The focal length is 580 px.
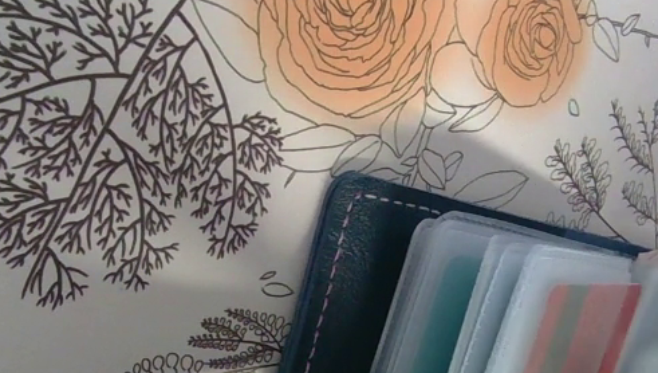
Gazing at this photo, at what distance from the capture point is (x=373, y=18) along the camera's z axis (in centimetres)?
9.7

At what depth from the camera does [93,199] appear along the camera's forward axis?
79 millimetres

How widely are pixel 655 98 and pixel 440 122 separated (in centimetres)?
6.6

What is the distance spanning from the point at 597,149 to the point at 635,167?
0.017 m

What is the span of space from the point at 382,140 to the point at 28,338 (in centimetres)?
6.5

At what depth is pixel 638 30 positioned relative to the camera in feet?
0.439

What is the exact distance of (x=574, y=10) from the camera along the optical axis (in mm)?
122

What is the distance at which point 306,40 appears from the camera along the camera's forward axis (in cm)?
9.1

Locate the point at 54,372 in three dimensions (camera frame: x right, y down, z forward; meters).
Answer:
(-0.040, 0.027, 0.081)

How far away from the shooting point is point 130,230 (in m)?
0.082

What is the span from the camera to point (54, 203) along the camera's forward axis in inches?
2.99

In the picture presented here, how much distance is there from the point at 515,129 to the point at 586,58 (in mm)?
24

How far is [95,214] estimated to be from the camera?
7.9 cm

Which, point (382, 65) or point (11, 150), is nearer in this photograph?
point (11, 150)

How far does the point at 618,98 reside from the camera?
0.136 metres

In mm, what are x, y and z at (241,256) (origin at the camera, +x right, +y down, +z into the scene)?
(-14, 11, 93)

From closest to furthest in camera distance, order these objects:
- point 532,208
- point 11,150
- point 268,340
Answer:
point 11,150 → point 268,340 → point 532,208

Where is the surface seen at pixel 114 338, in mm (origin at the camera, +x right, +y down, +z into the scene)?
(-32, 23, 84)

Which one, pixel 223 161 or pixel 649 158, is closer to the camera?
pixel 223 161

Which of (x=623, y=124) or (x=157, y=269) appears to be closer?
(x=157, y=269)

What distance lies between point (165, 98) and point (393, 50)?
0.040 m

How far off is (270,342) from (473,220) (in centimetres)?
4.5

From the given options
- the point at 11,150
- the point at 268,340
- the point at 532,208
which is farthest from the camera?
the point at 532,208
